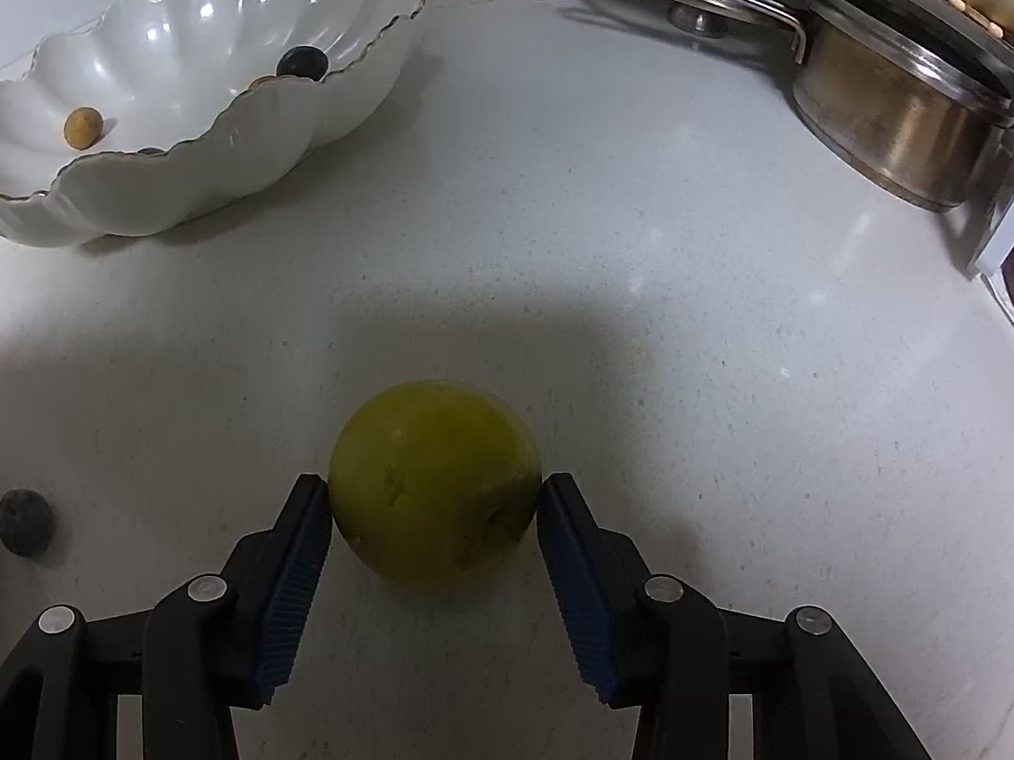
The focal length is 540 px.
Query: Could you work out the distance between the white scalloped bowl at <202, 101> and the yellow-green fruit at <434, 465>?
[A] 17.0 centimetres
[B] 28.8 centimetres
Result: B
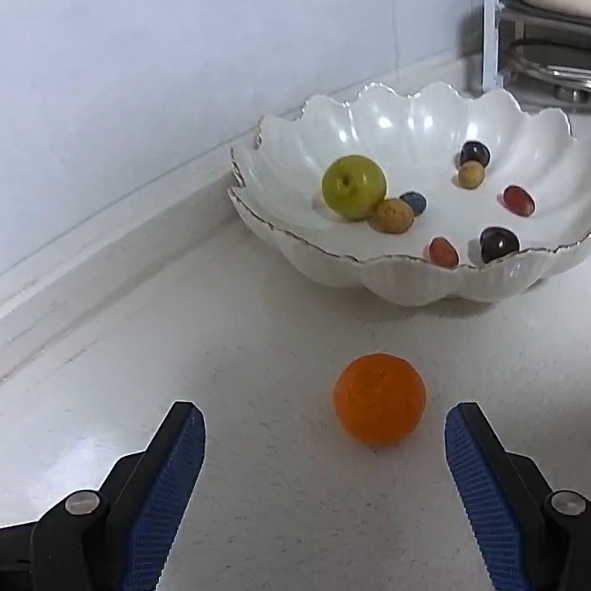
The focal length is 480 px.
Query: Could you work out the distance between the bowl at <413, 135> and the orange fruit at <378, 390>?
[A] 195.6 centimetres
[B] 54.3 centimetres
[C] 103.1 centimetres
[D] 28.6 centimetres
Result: D
